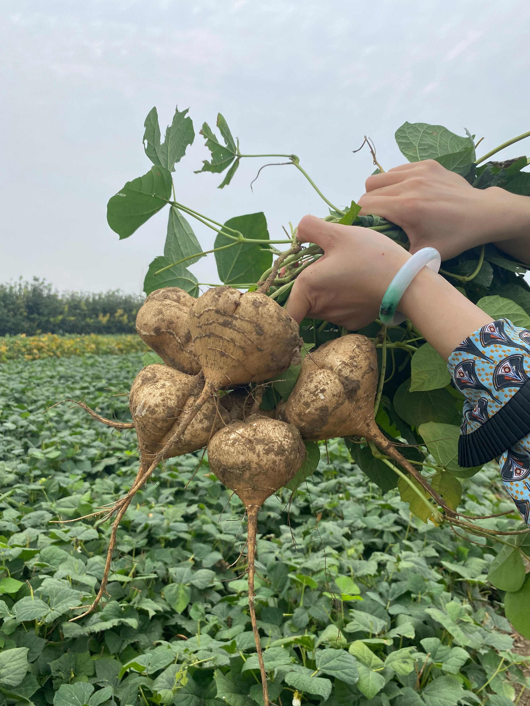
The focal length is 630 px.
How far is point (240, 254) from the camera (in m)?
0.690
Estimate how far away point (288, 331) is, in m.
0.530
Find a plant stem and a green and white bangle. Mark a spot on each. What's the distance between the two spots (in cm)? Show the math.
Plant stem: at (381, 373), depth ≈ 59.2 cm
Green and white bangle: at (404, 282), depth ≈ 49.8 cm
Difference across the image ≈ 7.4 cm
Depth difference = 59.2 − 49.8 = 9.4 cm
Total distance = √(difference across the image² + depth difference²) = √(7.4² + 9.4²) = 12.0 cm
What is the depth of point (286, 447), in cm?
52.5
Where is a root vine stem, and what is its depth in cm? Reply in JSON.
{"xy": [137, 486], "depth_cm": 56.1}
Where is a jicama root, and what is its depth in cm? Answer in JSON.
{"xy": [343, 399], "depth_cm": 54.5}
